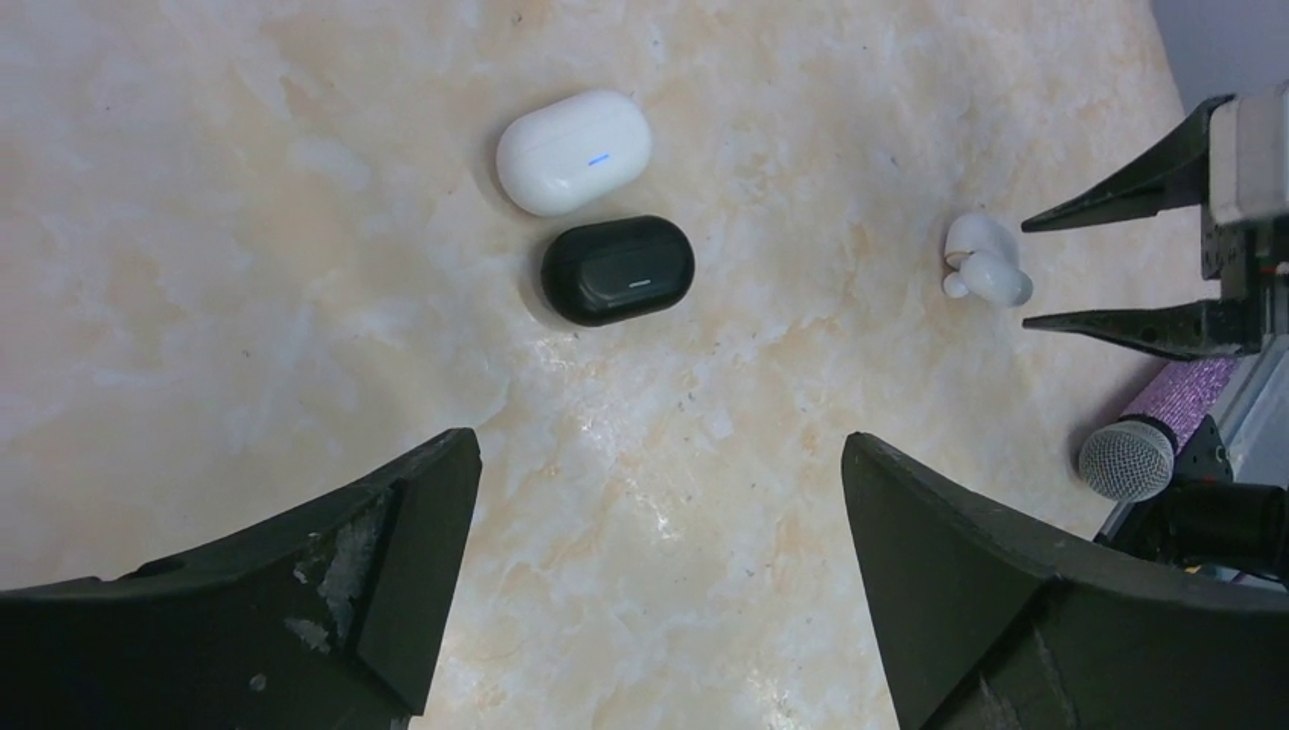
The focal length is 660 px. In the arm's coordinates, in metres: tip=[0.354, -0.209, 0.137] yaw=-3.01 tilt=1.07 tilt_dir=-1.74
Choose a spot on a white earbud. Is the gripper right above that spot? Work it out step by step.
White earbud: pixel (982, 251)
Spot straight below the gripper: (506, 448)
Offset right in the picture: about 0.280 m
Offset up in the picture: about 0.115 m
Picture right, in the arm's axes = (cos(yaw), sin(yaw)) = (cos(-3.01), sin(-3.01)) = (-0.991, -0.131)
Picture up, in the arm's axes = (-sin(yaw), cos(yaw)) = (0.131, -0.991)
Move = offset right * picture right + offset up * picture up = 0.280 * (-0.991, -0.131) + 0.115 * (0.131, -0.991) = (-0.262, -0.151) m
Goal = tip + move = (0.354, -0.209) + (-0.262, -0.151) = (0.092, -0.360) m
Distance to move = sqrt((-0.262)^2 + (-0.151)^2) = 0.302 m
Lined up (within 0.02 m)? 0.302 >= 0.02, so no
